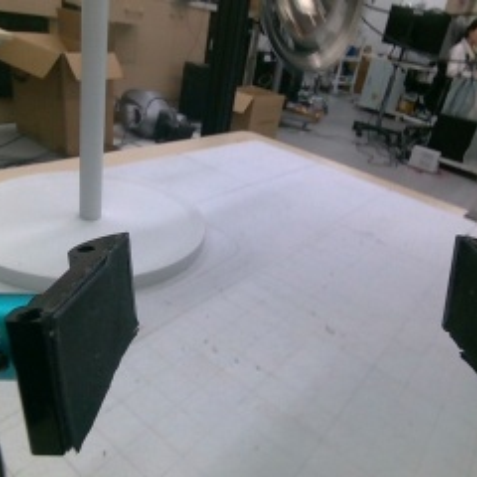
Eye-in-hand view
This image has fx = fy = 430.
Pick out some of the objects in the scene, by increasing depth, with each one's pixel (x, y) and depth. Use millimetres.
brown cardboard box: [255, 108], 2769 mm
black computer monitor: [430, 28], 3494 mm
white desk: [384, 88], 3988 mm

